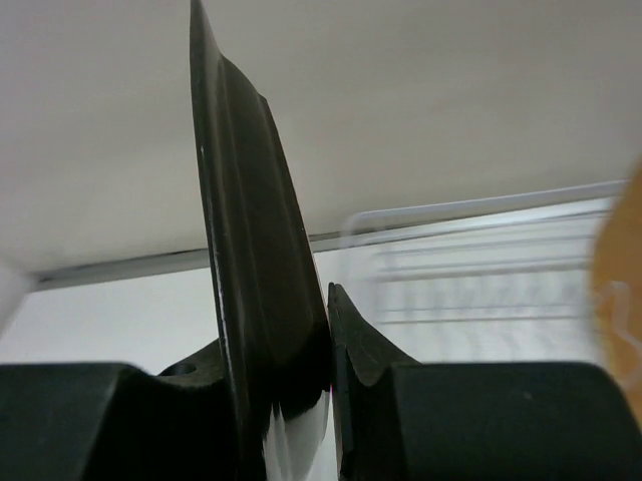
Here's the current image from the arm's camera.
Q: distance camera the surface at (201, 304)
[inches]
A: around 24 inches
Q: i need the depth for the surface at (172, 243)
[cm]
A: around 70 centimeters
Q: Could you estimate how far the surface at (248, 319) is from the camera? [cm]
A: around 8 centimeters
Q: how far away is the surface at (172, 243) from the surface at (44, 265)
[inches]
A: around 12 inches
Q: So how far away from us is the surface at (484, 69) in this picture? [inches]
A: around 16 inches
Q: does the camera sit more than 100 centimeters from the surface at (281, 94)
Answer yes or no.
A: no
